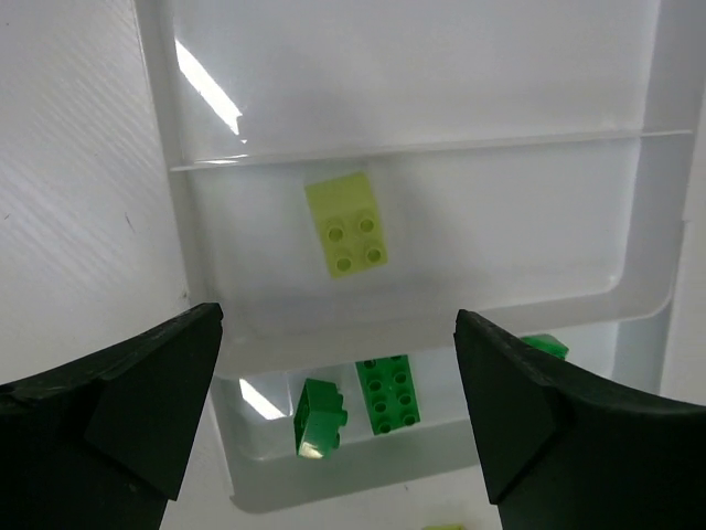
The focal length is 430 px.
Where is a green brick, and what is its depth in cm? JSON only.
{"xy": [320, 416], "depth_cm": 23.7}
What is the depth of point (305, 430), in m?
0.238
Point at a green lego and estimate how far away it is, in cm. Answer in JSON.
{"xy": [342, 203], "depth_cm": 21.7}
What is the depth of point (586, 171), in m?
0.253
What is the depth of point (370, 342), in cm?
24.2
